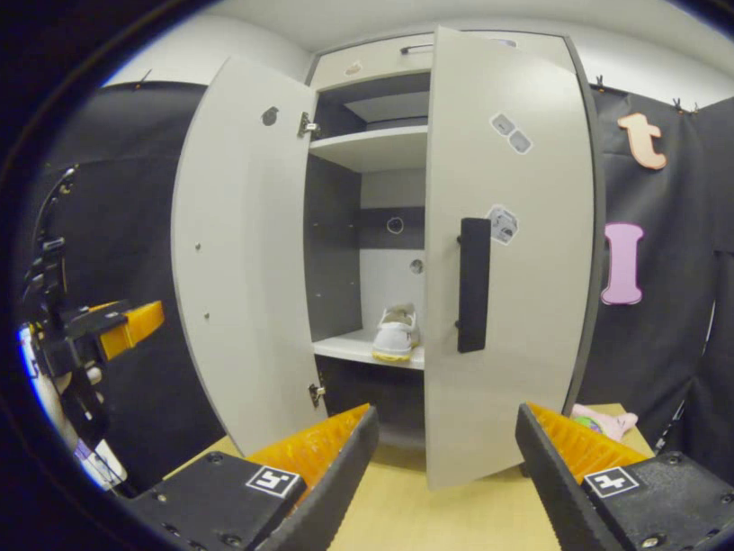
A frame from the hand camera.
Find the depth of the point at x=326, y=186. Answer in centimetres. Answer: Approximately 59.9 cm.
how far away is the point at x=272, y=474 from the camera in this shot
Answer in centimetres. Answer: Close to 7.0 cm.
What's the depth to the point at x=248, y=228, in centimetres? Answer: I'd estimate 40.5 cm.
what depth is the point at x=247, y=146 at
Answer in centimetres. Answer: About 36.9 cm from the camera.
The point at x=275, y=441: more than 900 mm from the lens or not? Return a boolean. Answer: false
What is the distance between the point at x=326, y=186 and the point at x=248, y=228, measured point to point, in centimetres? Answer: I'd say 25.1 cm.
